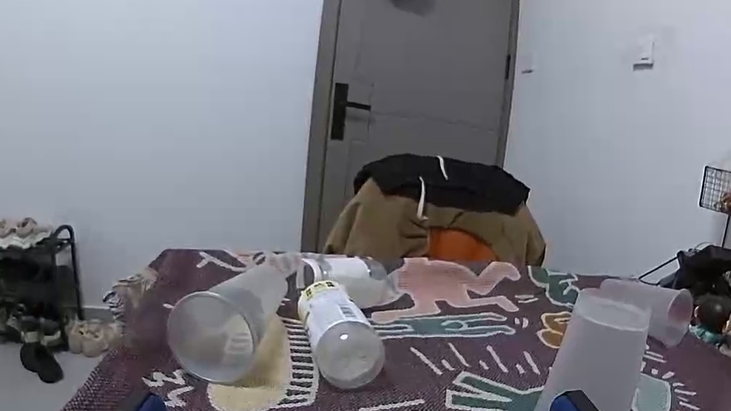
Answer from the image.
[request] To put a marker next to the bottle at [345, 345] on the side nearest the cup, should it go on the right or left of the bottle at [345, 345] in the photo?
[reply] Right
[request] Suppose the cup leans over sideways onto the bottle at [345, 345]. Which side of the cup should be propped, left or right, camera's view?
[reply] Left
